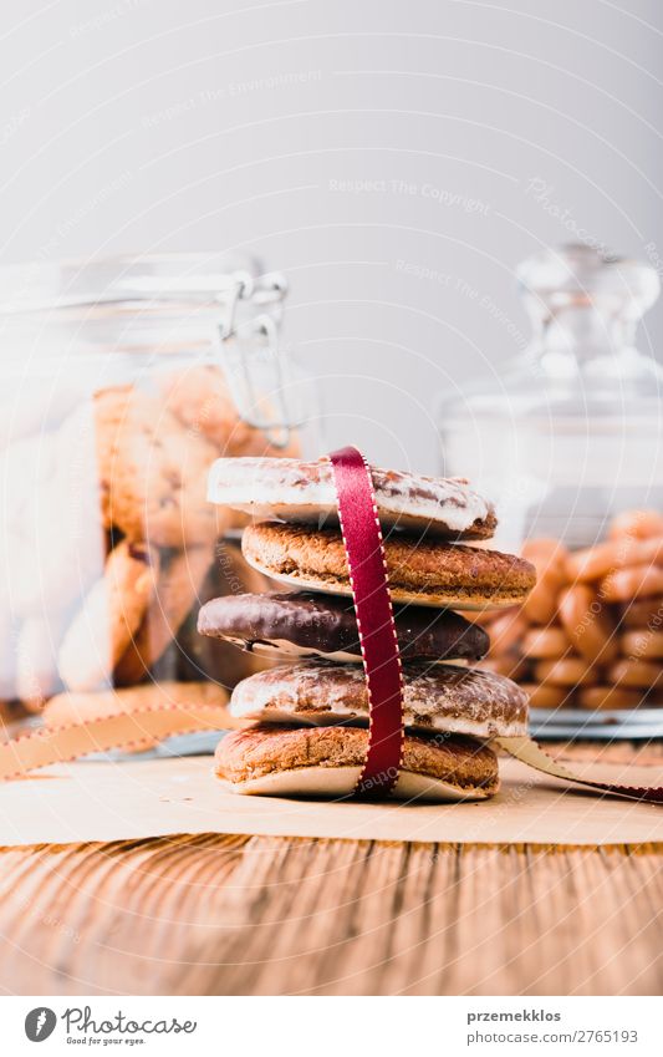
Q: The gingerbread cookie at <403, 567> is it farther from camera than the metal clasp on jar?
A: No
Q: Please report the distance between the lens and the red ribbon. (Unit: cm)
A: About 41.8 cm from the camera.
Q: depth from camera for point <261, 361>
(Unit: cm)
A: Maybe 52.8 cm.
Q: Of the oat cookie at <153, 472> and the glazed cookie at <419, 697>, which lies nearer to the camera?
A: Should be the glazed cookie.
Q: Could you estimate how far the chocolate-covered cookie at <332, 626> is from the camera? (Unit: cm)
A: That's 43.0 cm.
